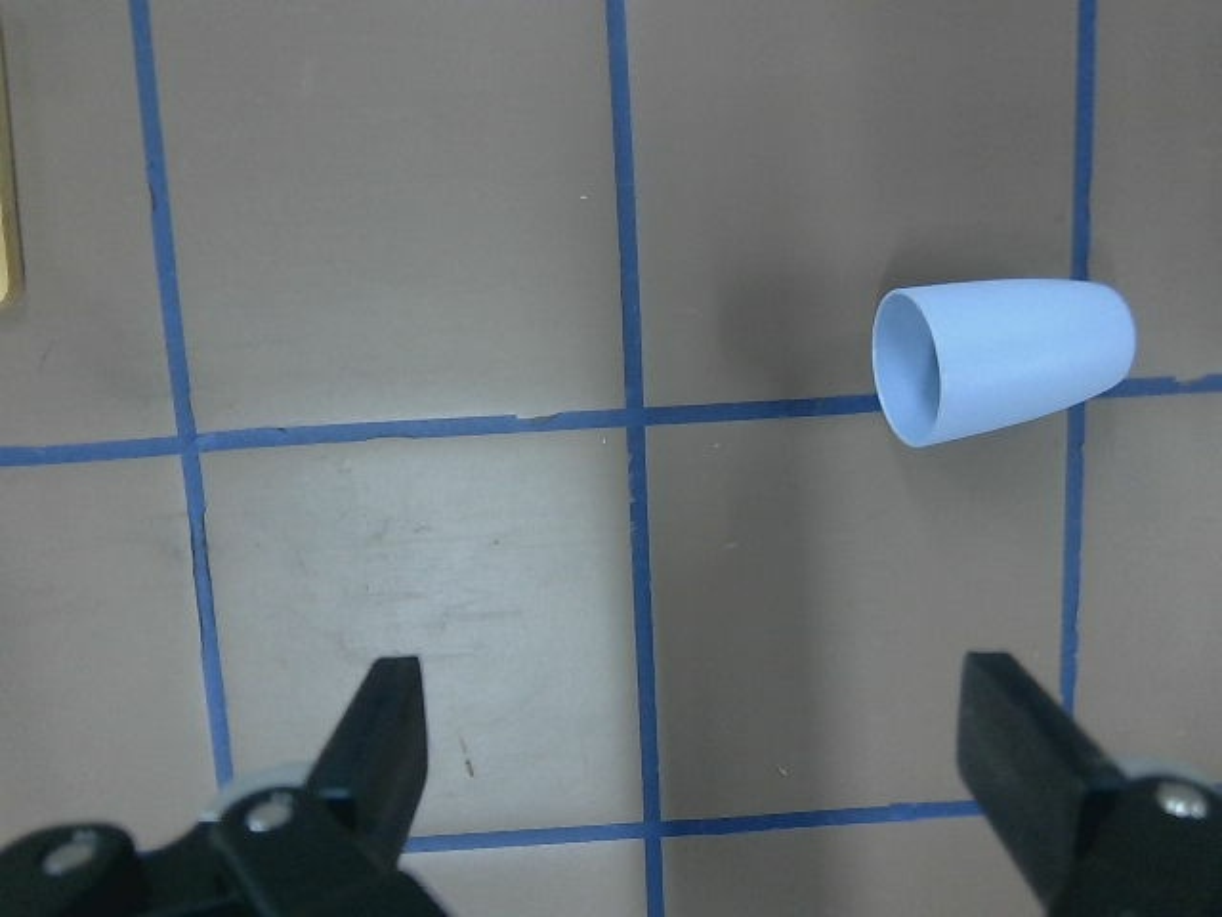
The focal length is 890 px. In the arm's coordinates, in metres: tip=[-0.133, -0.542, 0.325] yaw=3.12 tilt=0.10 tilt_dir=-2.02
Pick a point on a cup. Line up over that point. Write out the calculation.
Cup: pixel (982, 354)
Going straight down, the gripper lands at: (638, 454)
Offset right in the image ~ 0.160 m
Offset up in the image ~ 0.052 m
Image right, in the arm's axes = (cos(yaw), sin(yaw)) = (cos(3.12), sin(3.12)) = (-1.000, 0.022)
Image up, in the arm's axes = (-sin(yaw), cos(yaw)) = (-0.022, -1.000)
Move = offset right * image right + offset up * image up = 0.160 * (-1.000, 0.022) + 0.052 * (-0.022, -1.000) = (-0.161, -0.048) m
Goal = tip + move = (-0.133, -0.542) + (-0.161, -0.048) = (-0.294, -0.590) m
Length of the move = sqrt((-0.161)**2 + (-0.048)**2) = 0.168 m
Lined up to begin with (within 0.02 m)? 0.168 >= 0.02, so no
